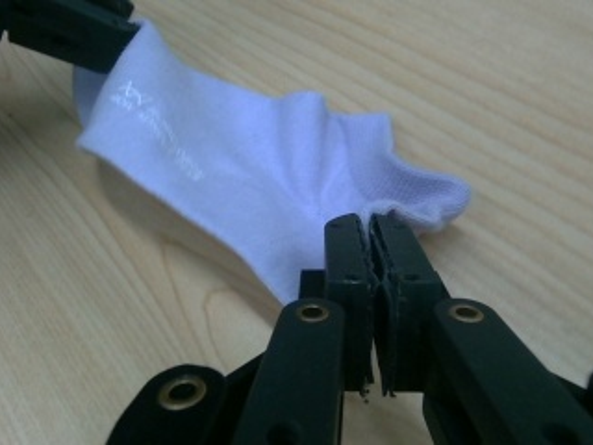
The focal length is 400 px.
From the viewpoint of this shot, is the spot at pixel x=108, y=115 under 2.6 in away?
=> no
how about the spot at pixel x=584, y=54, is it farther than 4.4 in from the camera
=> yes
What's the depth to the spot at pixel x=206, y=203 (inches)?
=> 4.8 in from the camera.
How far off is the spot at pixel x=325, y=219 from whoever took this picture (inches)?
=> That's 4.9 in.
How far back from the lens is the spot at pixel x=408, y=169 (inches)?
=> Somewhere near 4.6 in.
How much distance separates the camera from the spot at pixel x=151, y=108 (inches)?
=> I'd say 5.1 in.
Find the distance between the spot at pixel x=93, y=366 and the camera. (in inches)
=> 5.0 in from the camera.
